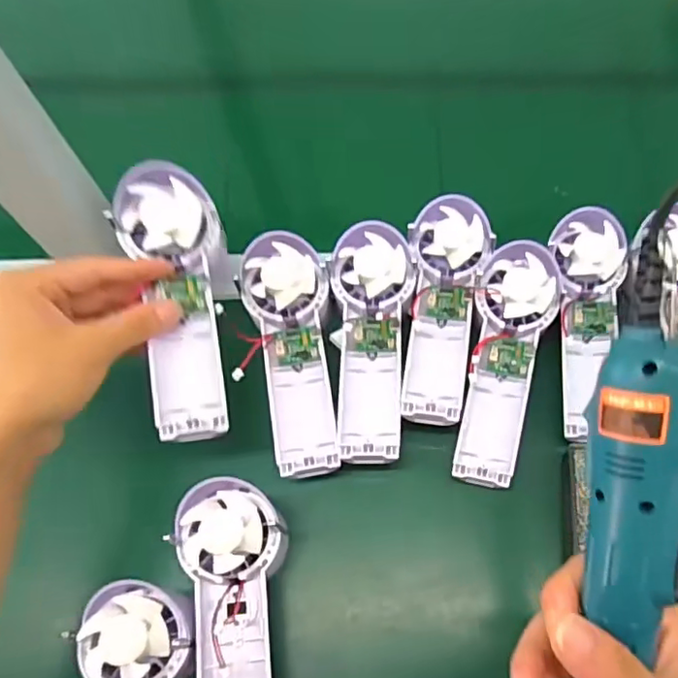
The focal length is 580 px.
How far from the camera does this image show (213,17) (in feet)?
2.674

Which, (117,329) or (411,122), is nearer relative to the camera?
(117,329)

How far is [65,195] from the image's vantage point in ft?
1.397

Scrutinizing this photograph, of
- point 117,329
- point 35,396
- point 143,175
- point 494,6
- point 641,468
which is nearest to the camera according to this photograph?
point 641,468

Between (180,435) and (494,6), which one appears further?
(494,6)

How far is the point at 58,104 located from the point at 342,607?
2.273 feet

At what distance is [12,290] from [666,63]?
1.136 m

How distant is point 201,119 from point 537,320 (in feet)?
2.109

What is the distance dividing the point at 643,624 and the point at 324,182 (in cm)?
96.5

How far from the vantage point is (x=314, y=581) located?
0.384 m

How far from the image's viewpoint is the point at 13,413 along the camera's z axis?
331 millimetres

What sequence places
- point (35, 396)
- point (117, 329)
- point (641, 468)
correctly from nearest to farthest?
point (641, 468) → point (35, 396) → point (117, 329)

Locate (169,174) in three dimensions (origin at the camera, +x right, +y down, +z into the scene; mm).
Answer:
(-102, -100, 424)

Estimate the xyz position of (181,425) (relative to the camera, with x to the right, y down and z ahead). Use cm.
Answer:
(-9.4, 5.8, 38.7)

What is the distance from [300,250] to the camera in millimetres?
455

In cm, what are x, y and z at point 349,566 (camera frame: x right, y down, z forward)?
(0.9, 15.5, 37.9)

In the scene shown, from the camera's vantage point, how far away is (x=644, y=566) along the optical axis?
196mm

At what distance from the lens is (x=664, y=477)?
0.189 m

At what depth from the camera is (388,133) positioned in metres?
1.117

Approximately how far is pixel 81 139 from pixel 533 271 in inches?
25.12

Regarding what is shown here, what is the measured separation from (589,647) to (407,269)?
30.6 centimetres

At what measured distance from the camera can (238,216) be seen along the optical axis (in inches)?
39.64

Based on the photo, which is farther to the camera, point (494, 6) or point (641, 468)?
point (494, 6)
